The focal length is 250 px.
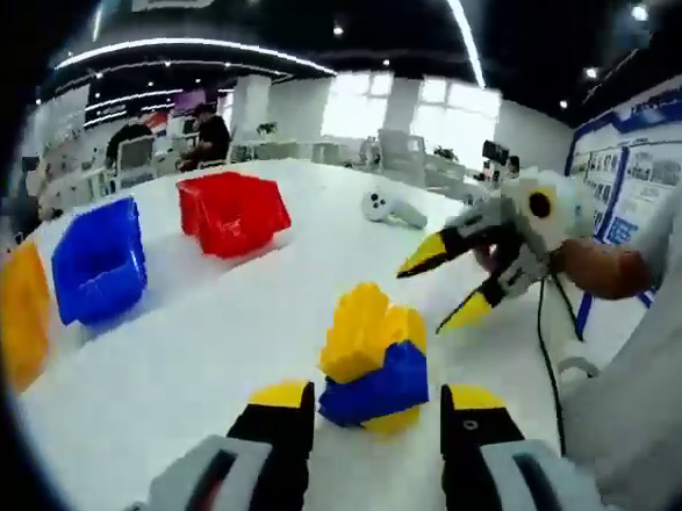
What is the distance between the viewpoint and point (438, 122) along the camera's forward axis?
401.2 centimetres

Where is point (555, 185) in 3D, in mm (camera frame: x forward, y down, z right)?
(146, -67, 183)

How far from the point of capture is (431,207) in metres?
0.667

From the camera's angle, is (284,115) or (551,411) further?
(284,115)

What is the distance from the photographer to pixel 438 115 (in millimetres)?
3959

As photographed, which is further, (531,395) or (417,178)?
(417,178)

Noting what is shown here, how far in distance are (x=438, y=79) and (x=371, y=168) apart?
2.439 metres

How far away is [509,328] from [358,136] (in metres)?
5.269

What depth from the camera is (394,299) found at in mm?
258

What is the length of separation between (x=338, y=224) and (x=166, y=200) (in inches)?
17.12

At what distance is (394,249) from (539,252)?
0.722 ft

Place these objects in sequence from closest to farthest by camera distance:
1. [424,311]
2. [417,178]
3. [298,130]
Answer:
[424,311]
[417,178]
[298,130]

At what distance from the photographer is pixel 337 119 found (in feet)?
15.891

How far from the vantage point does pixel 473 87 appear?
134.49 inches

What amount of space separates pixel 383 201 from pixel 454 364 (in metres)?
0.350

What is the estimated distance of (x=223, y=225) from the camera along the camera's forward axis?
262 millimetres

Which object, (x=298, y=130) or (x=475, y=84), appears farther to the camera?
(x=298, y=130)

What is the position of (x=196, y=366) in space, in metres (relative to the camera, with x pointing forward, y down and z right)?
(0.149, 0.080, -0.112)

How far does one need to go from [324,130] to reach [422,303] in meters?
5.608

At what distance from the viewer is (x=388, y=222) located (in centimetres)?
48.2

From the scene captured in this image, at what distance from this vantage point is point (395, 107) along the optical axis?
4.277 metres

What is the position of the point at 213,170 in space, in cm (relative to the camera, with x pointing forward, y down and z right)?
(83.8, -34.1, -51.2)

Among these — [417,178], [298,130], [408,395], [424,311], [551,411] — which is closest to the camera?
[408,395]
